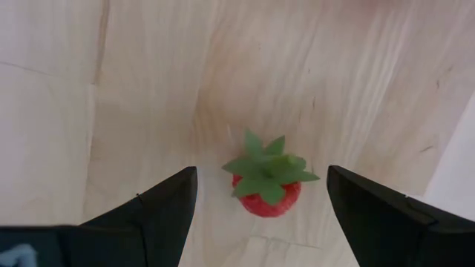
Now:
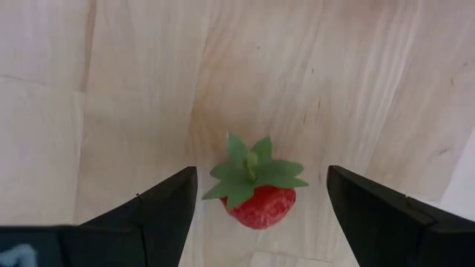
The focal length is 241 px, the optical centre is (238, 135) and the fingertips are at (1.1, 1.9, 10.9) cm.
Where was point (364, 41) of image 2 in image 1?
[358, 43]
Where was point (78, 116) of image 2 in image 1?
[90, 108]
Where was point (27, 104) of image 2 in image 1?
[44, 96]
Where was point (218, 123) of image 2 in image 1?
[220, 117]
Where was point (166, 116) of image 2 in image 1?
[172, 110]
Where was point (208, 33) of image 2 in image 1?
[213, 32]
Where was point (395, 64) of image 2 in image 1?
[386, 66]
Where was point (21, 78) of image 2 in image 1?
[39, 71]
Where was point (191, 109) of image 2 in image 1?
[195, 102]
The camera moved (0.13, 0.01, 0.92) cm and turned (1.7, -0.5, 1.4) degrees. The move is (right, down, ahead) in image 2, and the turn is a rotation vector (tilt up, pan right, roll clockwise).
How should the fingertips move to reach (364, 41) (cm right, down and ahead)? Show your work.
In image 1: (358, 43)
Lens distortion: small
Without the rotation = (358, 43) rotated by (-1.7, 0.5, -1.4) degrees = (357, 48)
Disparity in x = 357 − 364 = -7 px, too small to triangulate
Estimated depth ≈ 11.1 cm
Right of the camera = (x − centre x) × depth ÷ focal length = (364 − 238) × 11.1 ÷ 241 = 5.8 cm
Down from the camera = (y − centre y) × depth ÷ focal length = (41 − 135) × 11.1 ÷ 241 = -4.3 cm
From the fingertips = (right, down, depth) − fingertips = (5.8, -4.3, 11.1) − (1.1, 1.9, 10.9) = (4.7, -6.2, 0.2) cm
Between the fingers? no
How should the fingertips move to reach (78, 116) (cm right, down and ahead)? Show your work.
In image 1: (90, 108)
Lens distortion: small
Without the rotation = (90, 108) rotated by (-1.7, 0.5, -1.4) degrees = (93, 119)
Disparity in x = 93 − 78 = 15 px
Pixels from centre = 93 − 238 = -145 px
Depth = (focal length × move right − pixels from centre × move ahead) ÷ disparity = (241 × 0.13 − (-145) × 0.92) ÷ 15 = (31.33 − (-133.4)) ÷ 15 = 164.73 ÷ 15 = 11.0 cm
Right of the camera = (x − centre x) × depth ÷ focal length = (78 − 238) × 11.0 ÷ 241 = -7.3 cm
Down from the camera = (y − centre y) × depth ÷ focal length = (116 − 135) × 11.0 ÷ 241 = -0.9 cm
From the fingertips = (right, down, depth) − fingertips = (-7.3, -0.9, 11.0) − (1.1, 1.9, 10.9) = (-8.4, -2.8, 0.1) cm
Between the fingers? no
